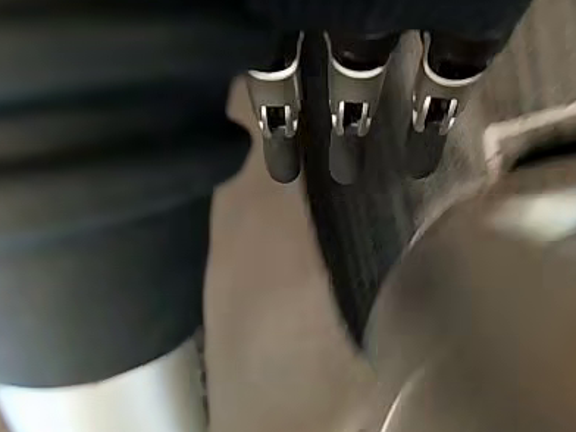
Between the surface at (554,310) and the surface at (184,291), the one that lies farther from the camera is the surface at (554,310).
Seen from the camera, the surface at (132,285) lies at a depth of 2.8 inches.
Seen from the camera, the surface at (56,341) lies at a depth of 2.7 inches.
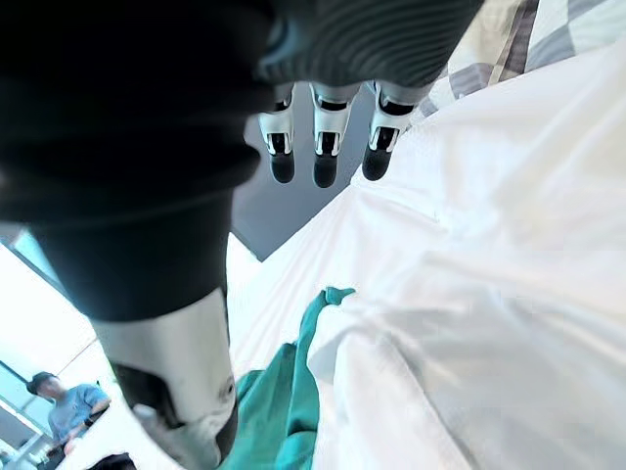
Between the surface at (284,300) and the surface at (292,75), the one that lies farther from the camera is the surface at (284,300).
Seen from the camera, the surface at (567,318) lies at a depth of 6.4 inches.
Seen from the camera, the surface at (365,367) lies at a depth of 8.3 inches.
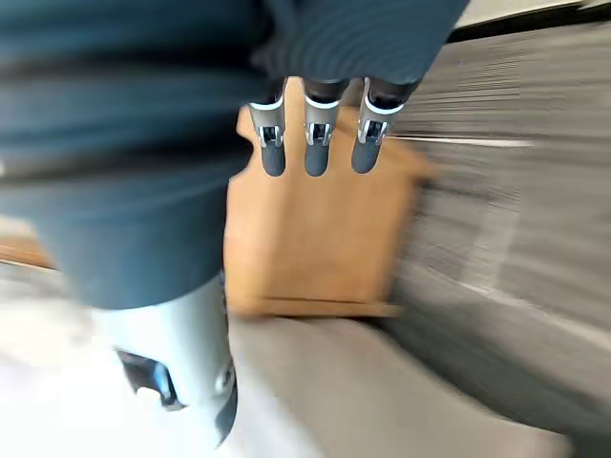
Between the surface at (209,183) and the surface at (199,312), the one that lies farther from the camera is the surface at (199,312).
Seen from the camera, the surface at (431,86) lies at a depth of 26.0 inches.
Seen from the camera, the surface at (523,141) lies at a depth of 20.0 inches.
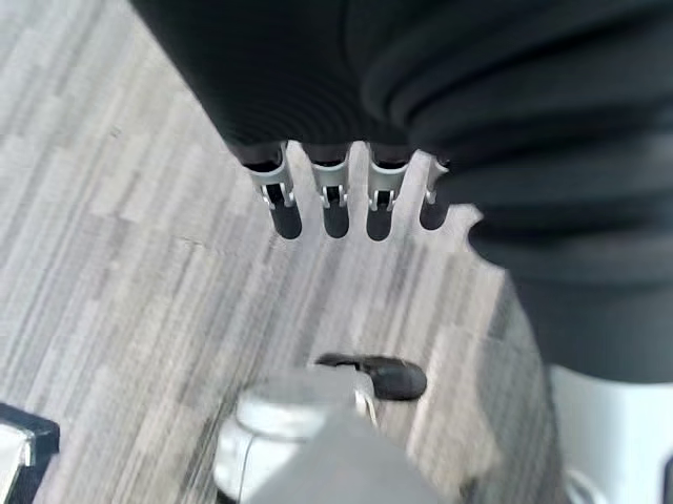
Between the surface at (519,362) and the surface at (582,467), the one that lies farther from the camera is the surface at (519,362).
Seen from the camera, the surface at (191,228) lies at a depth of 23.5 inches.
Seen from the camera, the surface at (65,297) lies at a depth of 22.8 inches.
